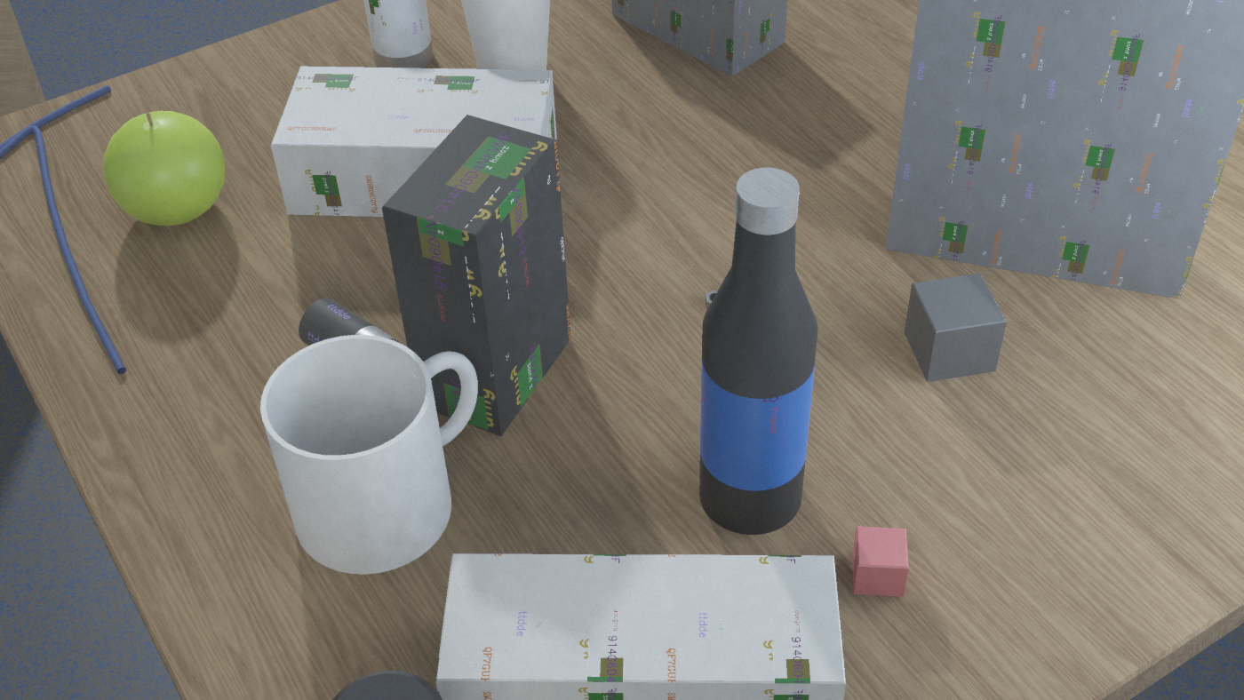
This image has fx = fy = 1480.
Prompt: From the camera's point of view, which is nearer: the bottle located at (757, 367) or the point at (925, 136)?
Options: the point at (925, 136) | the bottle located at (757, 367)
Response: the bottle located at (757, 367)

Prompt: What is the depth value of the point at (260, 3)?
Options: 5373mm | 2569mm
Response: 2569mm

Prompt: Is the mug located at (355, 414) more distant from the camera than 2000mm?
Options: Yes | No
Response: No

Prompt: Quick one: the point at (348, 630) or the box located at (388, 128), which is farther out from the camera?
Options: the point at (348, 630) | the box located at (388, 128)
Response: the box located at (388, 128)

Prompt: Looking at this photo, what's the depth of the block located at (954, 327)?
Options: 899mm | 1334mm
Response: 899mm

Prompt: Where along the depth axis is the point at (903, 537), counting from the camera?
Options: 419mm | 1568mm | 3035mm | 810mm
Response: 810mm

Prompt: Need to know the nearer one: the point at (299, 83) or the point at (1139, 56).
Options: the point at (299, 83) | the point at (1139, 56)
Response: the point at (1139, 56)

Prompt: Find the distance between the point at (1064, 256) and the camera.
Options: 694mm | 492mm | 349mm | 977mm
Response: 977mm

